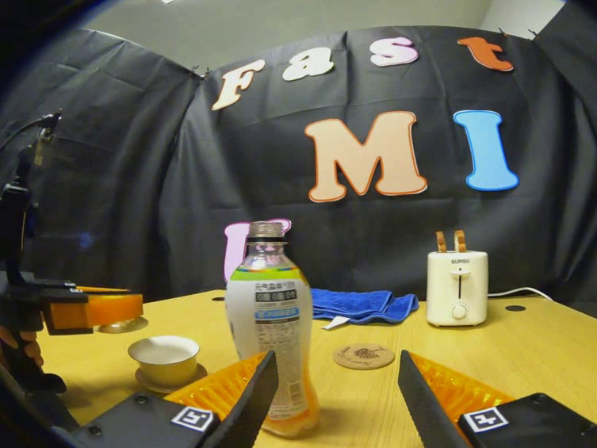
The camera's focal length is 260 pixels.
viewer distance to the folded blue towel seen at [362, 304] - 22.9 inches.
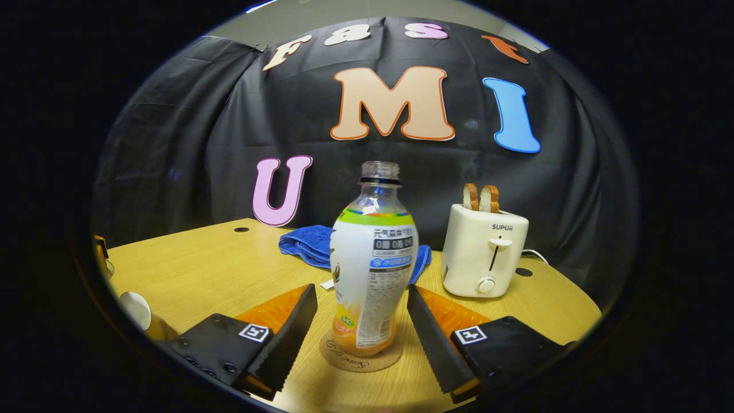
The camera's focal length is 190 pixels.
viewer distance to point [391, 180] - 4.8 inches.
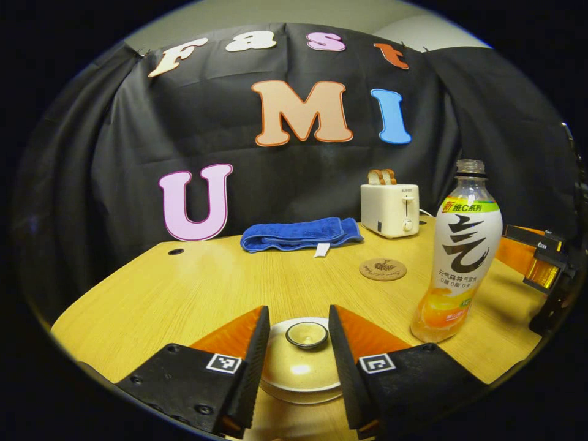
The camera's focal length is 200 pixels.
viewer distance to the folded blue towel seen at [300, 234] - 22.2 inches.
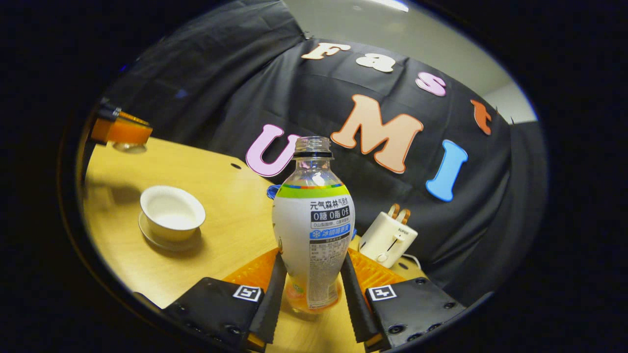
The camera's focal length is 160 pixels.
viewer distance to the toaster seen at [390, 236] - 16.0 inches.
